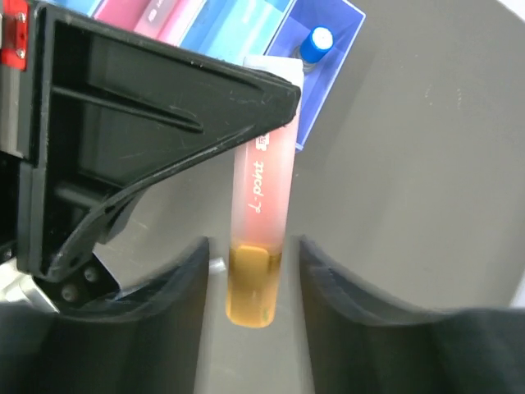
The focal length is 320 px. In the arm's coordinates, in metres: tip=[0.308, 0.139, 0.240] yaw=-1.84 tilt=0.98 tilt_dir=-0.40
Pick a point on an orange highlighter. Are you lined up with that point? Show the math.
Orange highlighter: at (263, 171)
Going straight down, the gripper lands at: (254, 243)
Error right in the picture ≈ -0.001 m
Error up in the picture ≈ 0.028 m
Picture right, in the arm's axes = (cos(yaw), sin(yaw)) = (cos(-1.84), sin(-1.84)) = (-0.266, -0.964)
Picture up, in the arm's axes = (-sin(yaw), cos(yaw)) = (0.964, -0.266)
Move = error right × picture right + error up × picture up = -0.001 × (-0.266, -0.964) + 0.028 × (0.964, -0.266) = (0.027, -0.006) m
Goal = tip + move = (0.308, 0.139) + (0.027, -0.006) = (0.335, 0.133) m
Distance to move = √(0.027² + (-0.006)²) = 0.028 m
Lined up (within 0.02 m)? 0.028 ≥ 0.02, so no
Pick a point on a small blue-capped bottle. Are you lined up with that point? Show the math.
Small blue-capped bottle: at (317, 44)
Going straight down, the gripper lands at: (254, 243)
Error right in the picture ≈ 0.090 m
Error up in the picture ≈ 0.196 m
Picture right, in the arm's axes = (cos(yaw), sin(yaw)) = (cos(-1.84), sin(-1.84)) = (-0.266, -0.964)
Picture up, in the arm's axes = (-sin(yaw), cos(yaw)) = (0.964, -0.266)
Move = error right × picture right + error up × picture up = 0.090 × (-0.266, -0.964) + 0.196 × (0.964, -0.266) = (0.165, -0.139) m
Goal = tip + move = (0.308, 0.139) + (0.165, -0.139) = (0.473, 0.000) m
Distance to move = √(0.165² + (-0.139)²) = 0.216 m
Lined up (within 0.02 m)? 0.216 ≥ 0.02, so no
